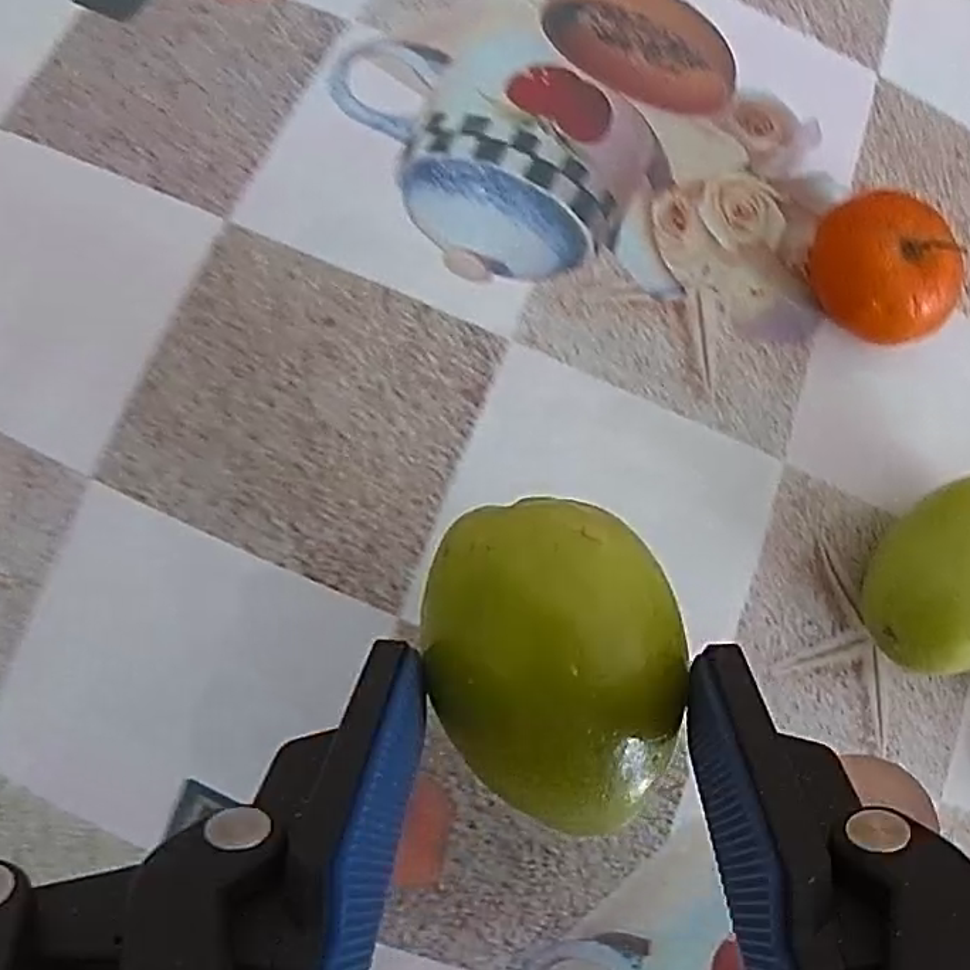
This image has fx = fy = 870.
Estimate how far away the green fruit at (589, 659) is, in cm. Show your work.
Real size ≈ 3.6 cm
Edge pixels: (431, 699), (686, 635)
Size in the image = √((686 - 431)² + (699 - 635)²) = 263 px
Depth = focal length × real size / size in the image = 870 × 3.6 / 263 = 11.9 cm
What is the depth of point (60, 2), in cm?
17.3
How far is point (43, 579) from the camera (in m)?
0.14
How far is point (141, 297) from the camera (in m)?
0.16
